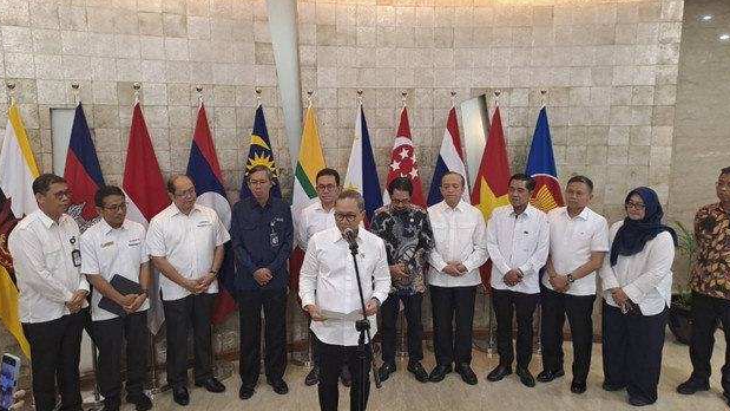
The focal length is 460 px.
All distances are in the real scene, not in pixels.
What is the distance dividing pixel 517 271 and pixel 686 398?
64.4 inches

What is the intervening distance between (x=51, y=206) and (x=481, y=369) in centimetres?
356

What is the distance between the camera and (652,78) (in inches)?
179

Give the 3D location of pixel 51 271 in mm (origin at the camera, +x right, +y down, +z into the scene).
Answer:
(-2053, 428, 3010)

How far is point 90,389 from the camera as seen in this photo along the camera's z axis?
3807mm

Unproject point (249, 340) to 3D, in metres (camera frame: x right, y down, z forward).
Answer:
(-0.91, 1.06, 3.62)

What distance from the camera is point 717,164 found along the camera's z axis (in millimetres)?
5072

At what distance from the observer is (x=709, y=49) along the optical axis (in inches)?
195

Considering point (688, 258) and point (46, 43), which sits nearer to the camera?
point (46, 43)

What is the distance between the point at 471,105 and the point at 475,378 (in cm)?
263

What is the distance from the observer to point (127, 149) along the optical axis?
3.82m

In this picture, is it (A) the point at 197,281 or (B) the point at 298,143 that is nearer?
(A) the point at 197,281

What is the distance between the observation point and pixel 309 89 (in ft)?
14.7

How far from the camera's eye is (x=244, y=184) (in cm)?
406

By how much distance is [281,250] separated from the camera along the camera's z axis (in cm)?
356

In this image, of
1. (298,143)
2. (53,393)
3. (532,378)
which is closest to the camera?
(53,393)

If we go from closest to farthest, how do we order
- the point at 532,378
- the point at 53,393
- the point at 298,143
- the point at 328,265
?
the point at 328,265 → the point at 53,393 → the point at 532,378 → the point at 298,143

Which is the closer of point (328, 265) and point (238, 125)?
point (328, 265)

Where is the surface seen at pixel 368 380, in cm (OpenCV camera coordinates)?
(2, 106, 277)

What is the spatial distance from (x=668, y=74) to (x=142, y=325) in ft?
17.2

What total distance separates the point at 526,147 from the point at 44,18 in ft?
14.5

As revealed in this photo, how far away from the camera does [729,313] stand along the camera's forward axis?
3405 mm

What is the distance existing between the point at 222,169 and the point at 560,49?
139 inches
